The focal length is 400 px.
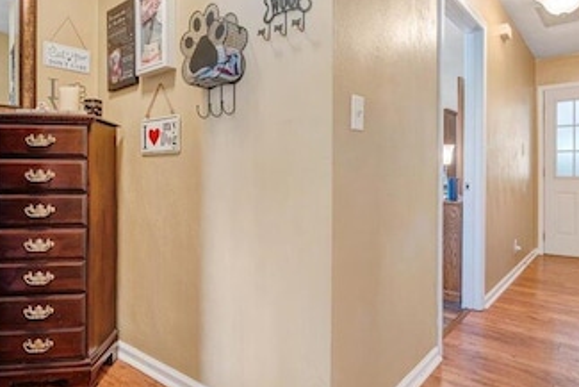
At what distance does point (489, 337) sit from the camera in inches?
96.4

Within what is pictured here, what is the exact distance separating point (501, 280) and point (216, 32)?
10.1 ft

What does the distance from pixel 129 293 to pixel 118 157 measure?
737mm

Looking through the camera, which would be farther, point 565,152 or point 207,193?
point 565,152

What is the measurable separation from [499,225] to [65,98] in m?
3.20

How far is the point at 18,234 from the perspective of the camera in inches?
74.9

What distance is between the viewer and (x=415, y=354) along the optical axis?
6.41ft

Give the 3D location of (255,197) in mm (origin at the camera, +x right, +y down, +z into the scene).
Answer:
(-122, 7, 1578)

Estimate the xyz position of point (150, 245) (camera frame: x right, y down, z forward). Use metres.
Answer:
(-0.69, 0.25, 2.10)

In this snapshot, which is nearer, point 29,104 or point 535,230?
point 29,104

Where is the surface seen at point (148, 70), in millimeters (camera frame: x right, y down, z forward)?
(-682, -616, 2005)

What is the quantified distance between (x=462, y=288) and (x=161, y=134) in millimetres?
2361

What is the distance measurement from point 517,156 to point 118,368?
3691 mm

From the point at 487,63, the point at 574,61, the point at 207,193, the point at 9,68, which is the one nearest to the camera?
the point at 207,193

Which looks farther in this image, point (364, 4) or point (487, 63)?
point (487, 63)

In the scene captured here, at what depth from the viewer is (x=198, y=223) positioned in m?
1.83

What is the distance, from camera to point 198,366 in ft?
6.09

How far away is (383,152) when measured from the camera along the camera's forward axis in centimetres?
163

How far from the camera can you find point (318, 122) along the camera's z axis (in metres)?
1.36

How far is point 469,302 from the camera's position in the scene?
115 inches

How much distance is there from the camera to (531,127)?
4.40m

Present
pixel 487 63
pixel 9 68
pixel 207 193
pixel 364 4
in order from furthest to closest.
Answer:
pixel 487 63 → pixel 9 68 → pixel 207 193 → pixel 364 4

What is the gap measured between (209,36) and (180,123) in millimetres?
432
